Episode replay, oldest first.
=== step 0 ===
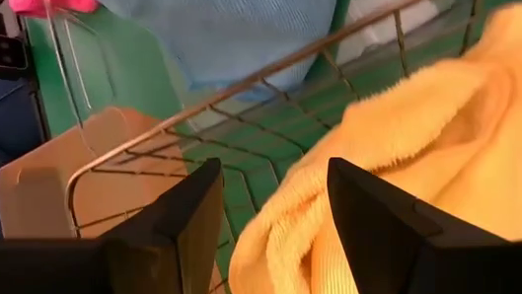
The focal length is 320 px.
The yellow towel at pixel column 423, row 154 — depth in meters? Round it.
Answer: It's 0.16 m away.
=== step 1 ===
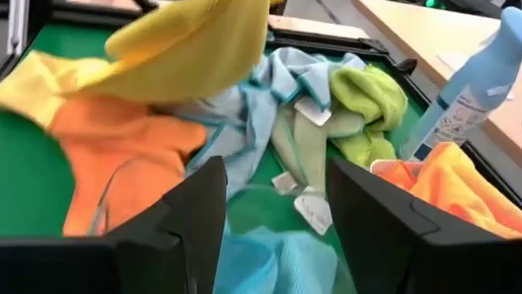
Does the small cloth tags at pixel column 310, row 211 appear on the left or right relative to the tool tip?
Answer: Right!
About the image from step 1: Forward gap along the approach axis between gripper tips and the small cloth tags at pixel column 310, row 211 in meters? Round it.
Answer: That'd be 0.23 m.
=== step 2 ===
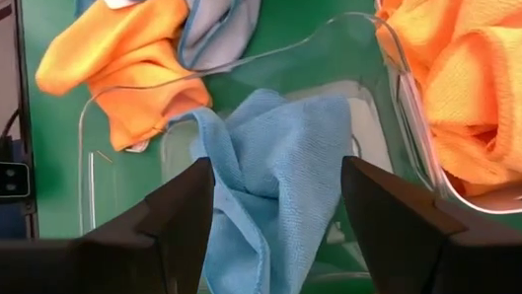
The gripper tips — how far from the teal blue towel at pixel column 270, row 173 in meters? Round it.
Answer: 0.12 m from the fingertips.
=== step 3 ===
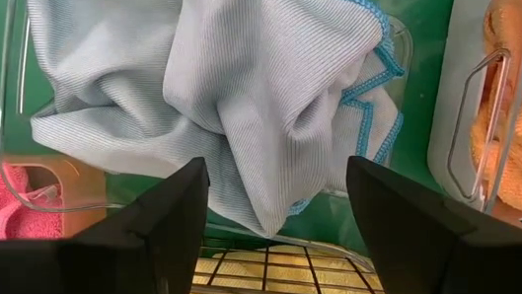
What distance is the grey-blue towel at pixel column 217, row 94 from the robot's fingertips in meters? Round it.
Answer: Something like 0.07 m.
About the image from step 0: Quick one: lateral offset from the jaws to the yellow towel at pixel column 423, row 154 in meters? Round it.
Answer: My estimate is 0.08 m right.
